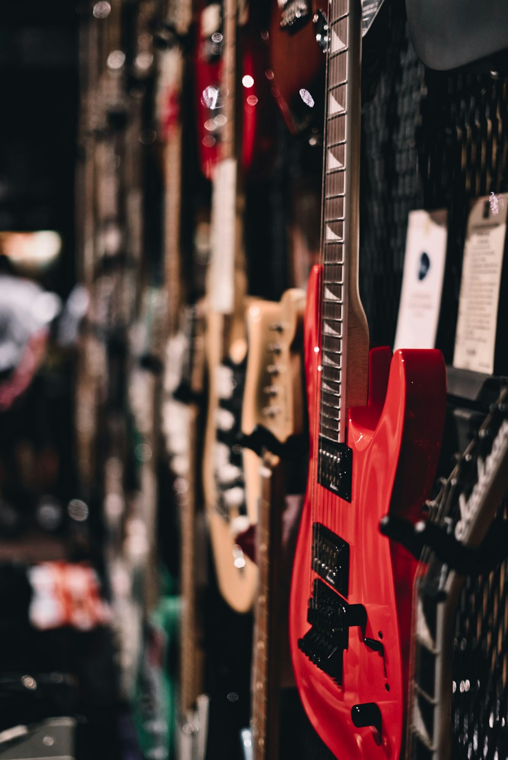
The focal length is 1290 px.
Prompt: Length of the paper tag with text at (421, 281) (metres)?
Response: 0.130 metres.

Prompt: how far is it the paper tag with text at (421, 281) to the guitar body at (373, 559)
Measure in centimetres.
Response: 29.1 centimetres.

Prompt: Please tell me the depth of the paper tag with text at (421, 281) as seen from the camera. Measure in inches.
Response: 48.3 inches.

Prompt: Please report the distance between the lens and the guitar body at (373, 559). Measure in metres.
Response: 1.084 metres.

